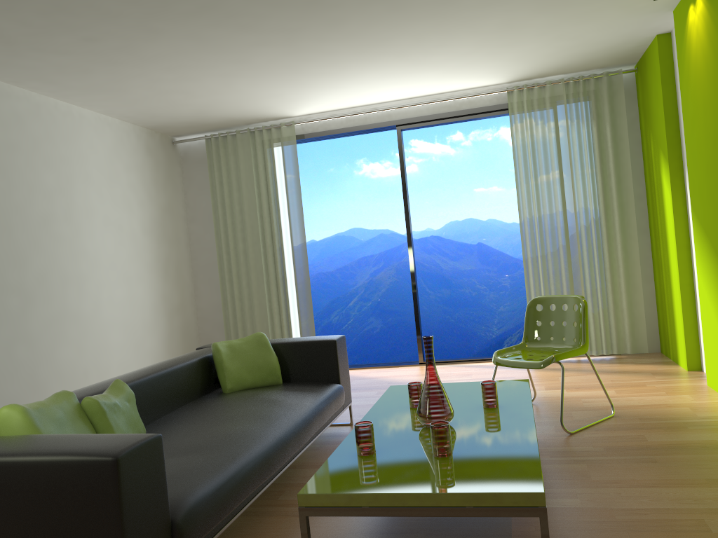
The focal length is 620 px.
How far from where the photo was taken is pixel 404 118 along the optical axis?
244 inches

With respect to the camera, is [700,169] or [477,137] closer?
[700,169]

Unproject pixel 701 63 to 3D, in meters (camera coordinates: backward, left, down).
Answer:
(-3.85, -2.12, -1.28)

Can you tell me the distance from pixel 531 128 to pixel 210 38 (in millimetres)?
3147

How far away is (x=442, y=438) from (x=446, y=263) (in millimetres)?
10124

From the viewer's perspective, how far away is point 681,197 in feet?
15.8

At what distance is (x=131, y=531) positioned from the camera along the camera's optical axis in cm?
182

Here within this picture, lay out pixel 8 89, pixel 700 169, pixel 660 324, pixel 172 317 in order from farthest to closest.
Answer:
pixel 172 317, pixel 660 324, pixel 8 89, pixel 700 169

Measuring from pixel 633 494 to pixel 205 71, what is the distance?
3.91 meters

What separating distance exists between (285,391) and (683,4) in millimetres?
3592

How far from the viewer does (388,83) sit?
5432mm

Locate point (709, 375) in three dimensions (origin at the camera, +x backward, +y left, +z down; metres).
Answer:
(-4.29, -2.42, 0.74)

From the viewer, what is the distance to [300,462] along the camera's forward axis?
3.54 metres

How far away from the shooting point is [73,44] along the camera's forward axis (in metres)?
3.89

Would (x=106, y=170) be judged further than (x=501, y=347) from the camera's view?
No

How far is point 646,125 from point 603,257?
4.00 ft

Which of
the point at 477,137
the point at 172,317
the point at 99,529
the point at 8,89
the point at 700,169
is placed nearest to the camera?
the point at 99,529

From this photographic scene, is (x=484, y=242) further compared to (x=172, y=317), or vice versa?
(x=484, y=242)

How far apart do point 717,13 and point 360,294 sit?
9.38m

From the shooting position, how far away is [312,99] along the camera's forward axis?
574 cm

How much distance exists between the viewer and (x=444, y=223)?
12.3 meters

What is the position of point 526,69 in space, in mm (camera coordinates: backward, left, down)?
(-5418, -1457, -1744)

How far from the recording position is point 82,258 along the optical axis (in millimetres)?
5100
